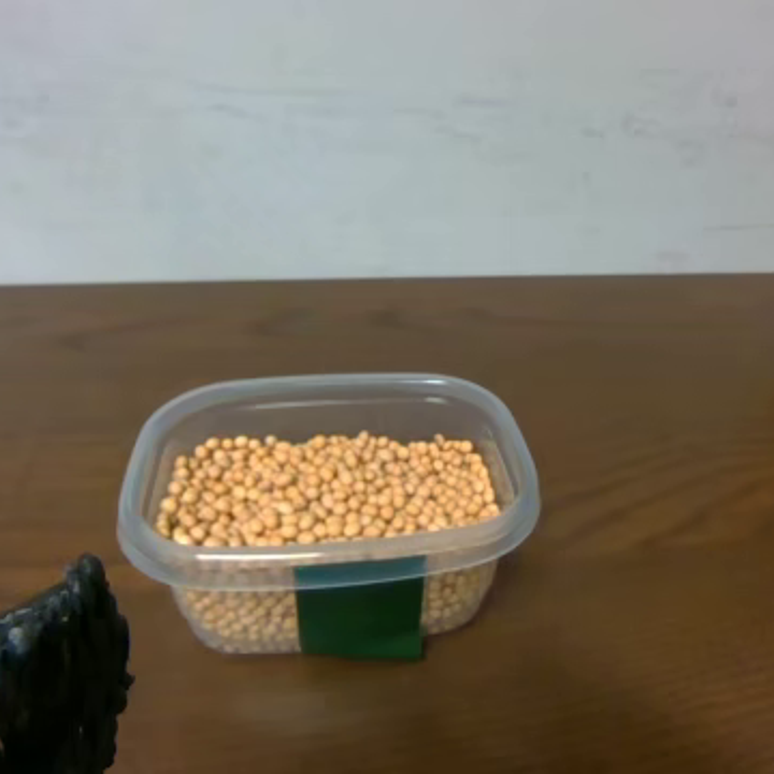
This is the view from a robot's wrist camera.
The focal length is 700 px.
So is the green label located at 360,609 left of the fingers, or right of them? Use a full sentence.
For alignment with the green label located at 360,609, the direction of travel is left.

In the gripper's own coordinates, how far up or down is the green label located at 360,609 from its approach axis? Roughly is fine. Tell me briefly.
Go 0.11m down.

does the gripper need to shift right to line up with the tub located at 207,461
No.

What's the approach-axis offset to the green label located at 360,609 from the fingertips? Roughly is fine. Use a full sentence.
The fingertips would draw level with the green label located at 360,609 after a forward move of 0.13m.

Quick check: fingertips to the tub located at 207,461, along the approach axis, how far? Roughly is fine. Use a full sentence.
The along-axis distance from the fingertips to the tub located at 207,461 works out to 0.18m.

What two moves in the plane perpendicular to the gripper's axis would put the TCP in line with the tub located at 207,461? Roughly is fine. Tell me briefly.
The gripper should go 0.11m left and 0.08m down.

